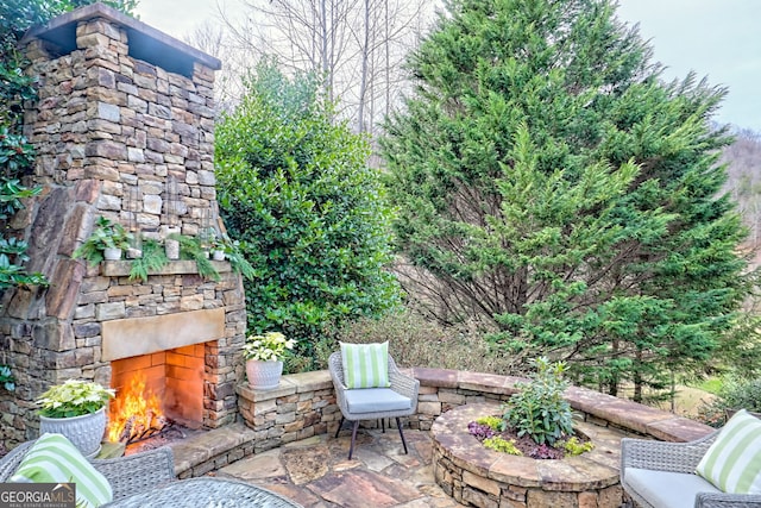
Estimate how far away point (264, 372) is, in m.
3.97
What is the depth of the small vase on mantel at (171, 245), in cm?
358.6
